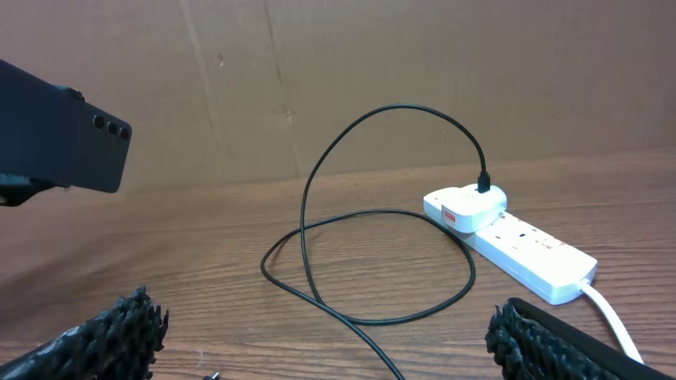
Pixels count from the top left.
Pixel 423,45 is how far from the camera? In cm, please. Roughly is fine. About 54 cm.
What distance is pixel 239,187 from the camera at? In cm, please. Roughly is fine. About 65 cm.
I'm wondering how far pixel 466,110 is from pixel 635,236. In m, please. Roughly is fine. About 0.29 m.
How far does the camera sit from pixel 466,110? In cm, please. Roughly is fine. About 57 cm.
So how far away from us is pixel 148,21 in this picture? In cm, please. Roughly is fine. About 57 cm.
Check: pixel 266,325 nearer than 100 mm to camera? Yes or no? No.
